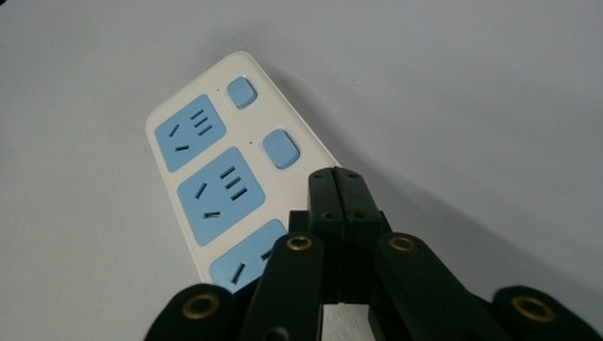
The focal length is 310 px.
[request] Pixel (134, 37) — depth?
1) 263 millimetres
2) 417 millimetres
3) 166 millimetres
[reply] 1
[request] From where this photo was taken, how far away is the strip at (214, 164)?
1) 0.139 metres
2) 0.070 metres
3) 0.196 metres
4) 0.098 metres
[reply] 1
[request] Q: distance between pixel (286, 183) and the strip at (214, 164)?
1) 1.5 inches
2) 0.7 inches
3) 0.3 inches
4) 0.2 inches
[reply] 1
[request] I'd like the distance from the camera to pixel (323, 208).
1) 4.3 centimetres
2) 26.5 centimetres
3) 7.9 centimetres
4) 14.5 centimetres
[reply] 3
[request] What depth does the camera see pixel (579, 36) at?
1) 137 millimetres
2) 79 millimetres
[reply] 1
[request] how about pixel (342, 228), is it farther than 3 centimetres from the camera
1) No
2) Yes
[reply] 2
